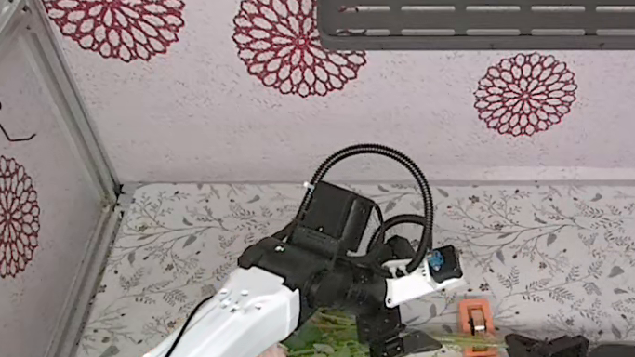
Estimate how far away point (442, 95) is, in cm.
114.4
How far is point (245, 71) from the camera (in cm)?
110.0
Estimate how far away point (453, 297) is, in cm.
108.5
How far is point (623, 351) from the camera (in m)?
0.707
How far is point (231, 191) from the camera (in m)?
1.231
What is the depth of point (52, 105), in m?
1.098
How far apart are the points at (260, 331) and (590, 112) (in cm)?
79.8
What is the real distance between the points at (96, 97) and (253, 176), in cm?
28.6
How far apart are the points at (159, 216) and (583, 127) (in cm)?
75.3
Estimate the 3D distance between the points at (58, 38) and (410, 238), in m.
0.621
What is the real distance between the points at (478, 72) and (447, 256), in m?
0.501
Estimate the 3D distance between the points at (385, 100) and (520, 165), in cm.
28.2
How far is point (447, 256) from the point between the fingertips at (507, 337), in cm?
21.3
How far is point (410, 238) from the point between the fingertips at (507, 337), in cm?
32.8
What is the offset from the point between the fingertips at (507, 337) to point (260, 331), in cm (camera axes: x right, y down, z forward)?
-25.0, -4.4, -30.8
